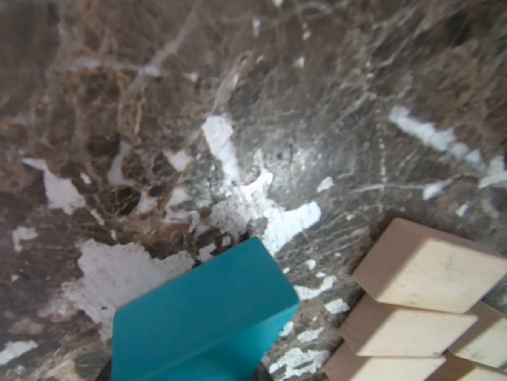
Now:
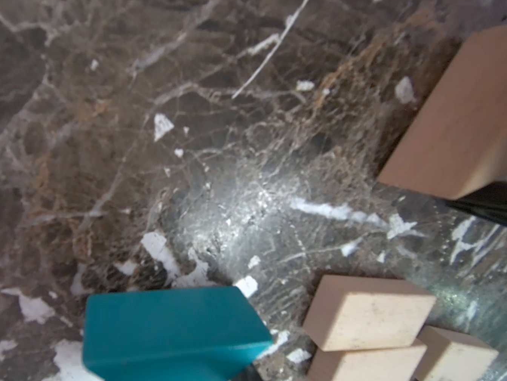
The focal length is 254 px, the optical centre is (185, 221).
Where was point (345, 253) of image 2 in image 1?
[426, 196]
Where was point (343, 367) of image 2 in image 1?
[389, 323]
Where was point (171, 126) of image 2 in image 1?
out of view
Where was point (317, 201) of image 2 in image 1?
[421, 117]
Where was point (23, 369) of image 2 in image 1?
[43, 267]
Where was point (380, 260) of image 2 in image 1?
[459, 212]
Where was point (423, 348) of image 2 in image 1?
[474, 319]
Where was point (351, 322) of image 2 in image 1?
[418, 274]
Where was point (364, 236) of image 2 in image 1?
[455, 178]
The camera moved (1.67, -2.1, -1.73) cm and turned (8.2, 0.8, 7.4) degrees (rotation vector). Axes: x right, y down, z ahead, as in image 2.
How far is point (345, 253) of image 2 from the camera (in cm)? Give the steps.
In image 1: (426, 196)
Lens distortion: small
Corrected for the turn = (426, 196) rotated by (-8.2, -0.8, -7.4) degrees = (414, 203)
Parallax in x = 414 - 345 = 69 px
Pixels from centre = 414 - 185 = 229 px
Depth = (focal length × move right - pixels from centre × move ahead) / parallax = (254 × 1.67 - 229 × (-1.73)) / 69 = (424.18 - (-396.17)) / 69 = 820.35 / 69 = 11.9 cm
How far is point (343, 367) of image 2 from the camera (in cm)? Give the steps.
In image 1: (389, 323)
Lens distortion: small, but non-square pixels can throw off triangulation
Depth by eye ≈ 12.2 cm
